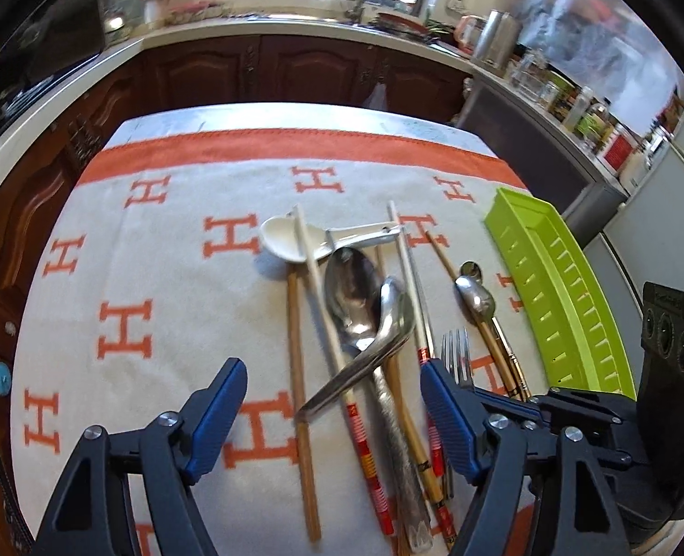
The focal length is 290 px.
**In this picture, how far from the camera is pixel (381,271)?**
I'd say 0.228m.

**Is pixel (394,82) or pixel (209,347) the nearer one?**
Pixel (209,347) is in front.

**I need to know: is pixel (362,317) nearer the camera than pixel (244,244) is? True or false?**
true

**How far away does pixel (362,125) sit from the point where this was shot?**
0.386m or so.

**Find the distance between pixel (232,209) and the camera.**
The camera is 0.234m from pixel (232,209).

